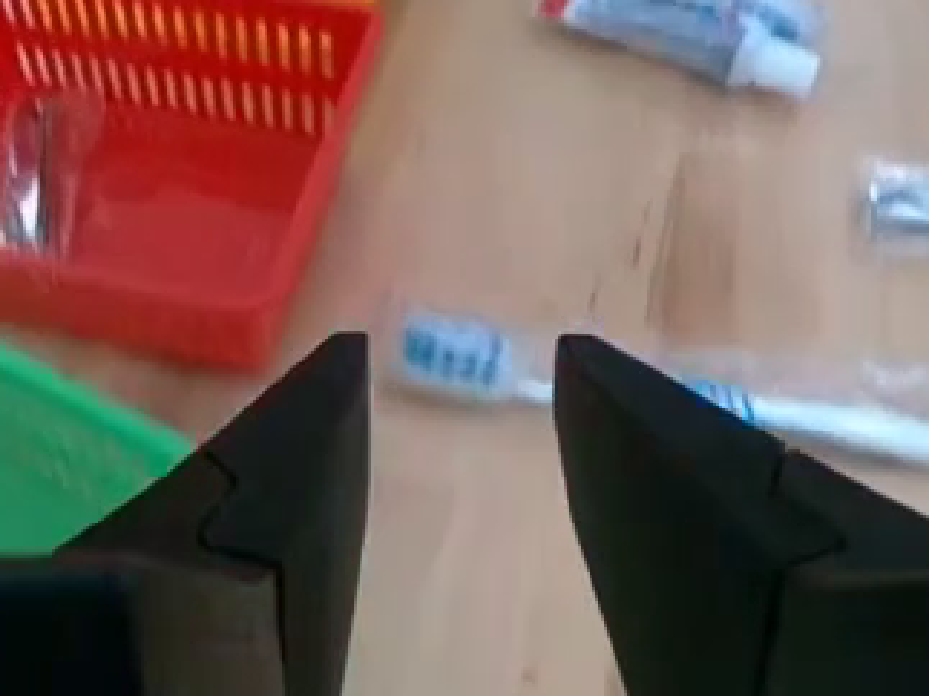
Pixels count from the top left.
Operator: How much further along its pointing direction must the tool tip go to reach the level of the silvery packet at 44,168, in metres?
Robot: 0.197 metres forward.
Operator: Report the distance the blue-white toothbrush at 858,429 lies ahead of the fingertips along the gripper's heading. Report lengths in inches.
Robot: 4.7 inches ahead.
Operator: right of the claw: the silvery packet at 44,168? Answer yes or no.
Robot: no
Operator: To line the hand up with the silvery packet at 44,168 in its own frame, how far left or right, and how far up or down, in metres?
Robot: Aligning the claw with the silvery packet at 44,168 in the gripper frame takes 0.122 metres left and 0.033 metres down.
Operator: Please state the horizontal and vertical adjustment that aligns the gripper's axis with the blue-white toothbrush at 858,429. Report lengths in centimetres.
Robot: Aligning the claw with the blue-white toothbrush at 858,429 in the end effector's frame takes 11.8 centimetres right and 8.3 centimetres down.
